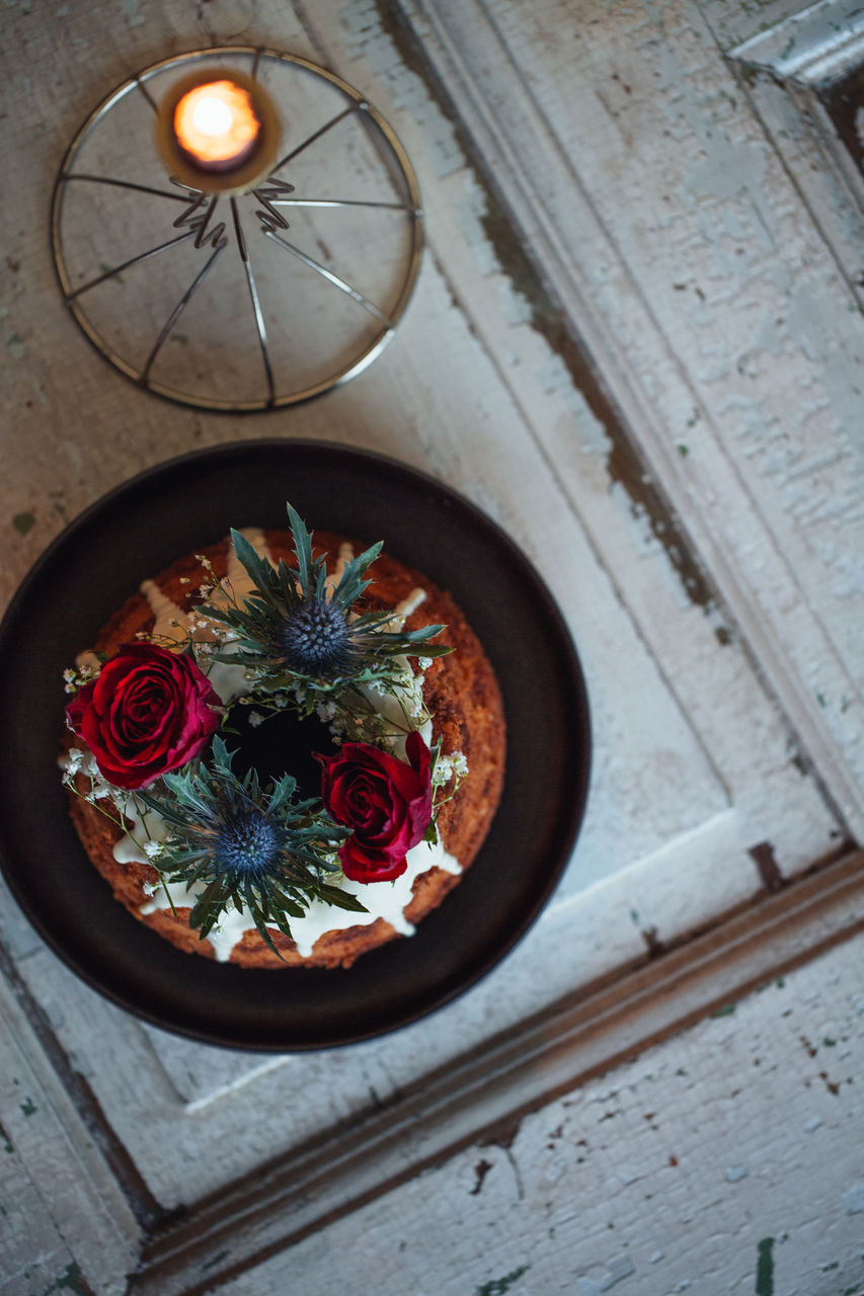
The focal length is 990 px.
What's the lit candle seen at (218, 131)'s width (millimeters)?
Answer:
Around 45 millimeters across.
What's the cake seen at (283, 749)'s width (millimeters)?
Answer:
Around 167 millimeters across.
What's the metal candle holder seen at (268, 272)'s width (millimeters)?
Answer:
Around 186 millimeters across.
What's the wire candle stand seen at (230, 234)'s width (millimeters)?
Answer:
Around 181 millimeters across.
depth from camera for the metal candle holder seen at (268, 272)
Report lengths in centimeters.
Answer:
I'd say 50.8 centimeters.
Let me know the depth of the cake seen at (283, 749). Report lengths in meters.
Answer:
0.372 meters.
